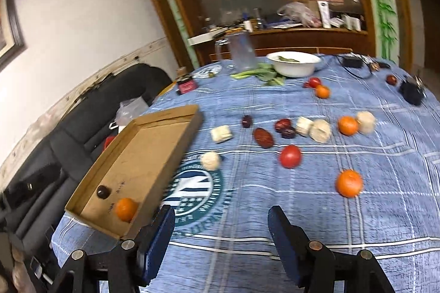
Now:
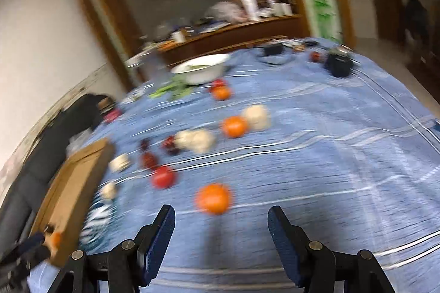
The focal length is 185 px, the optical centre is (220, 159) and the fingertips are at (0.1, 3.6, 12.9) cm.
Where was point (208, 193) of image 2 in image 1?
[349, 178]
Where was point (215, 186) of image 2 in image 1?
[353, 172]
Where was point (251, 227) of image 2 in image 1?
[377, 210]
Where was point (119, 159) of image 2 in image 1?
[223, 129]
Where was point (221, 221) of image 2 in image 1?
[352, 203]
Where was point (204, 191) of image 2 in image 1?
[344, 175]
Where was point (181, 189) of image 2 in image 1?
[309, 171]
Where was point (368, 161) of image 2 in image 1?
[439, 175]
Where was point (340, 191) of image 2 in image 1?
[424, 193]
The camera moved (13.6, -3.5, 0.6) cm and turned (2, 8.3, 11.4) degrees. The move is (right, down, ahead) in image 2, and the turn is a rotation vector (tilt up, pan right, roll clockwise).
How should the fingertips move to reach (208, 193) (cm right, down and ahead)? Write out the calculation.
In image 1: (349, 178)
Lens distortion: too large to triangulate
Estimated depth ~ 18.7 cm
Right of the camera = (x - centre x) * depth / focal length = (208 - 220) * 18.7 / 185 = -1.2 cm
Down from the camera = (y - centre y) * depth / focal length = (193 - 159) * 18.7 / 185 = 3.4 cm
Offset = (right, down, depth) - fingertips = (-1.2, 3.4, 18.7) - (0.1, 3.6, 12.9) = (-1.3, -0.2, 5.8) cm
Is that point where the fingertips would close? no
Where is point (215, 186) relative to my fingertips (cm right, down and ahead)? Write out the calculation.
In image 1: (353, 172)
Lens distortion: too large to triangulate
Estimated depth ~ 19.1 cm
Right of the camera = (x - centre x) * depth / focal length = (215 - 220) * 19.1 / 185 = -0.5 cm
Down from the camera = (y - centre y) * depth / focal length = (186 - 159) * 19.1 / 185 = 2.8 cm
Offset = (right, down, depth) - fingertips = (-0.5, 2.8, 19.1) - (0.1, 3.6, 12.9) = (-0.6, -0.8, 6.2) cm
Is that point where the fingertips would close? no
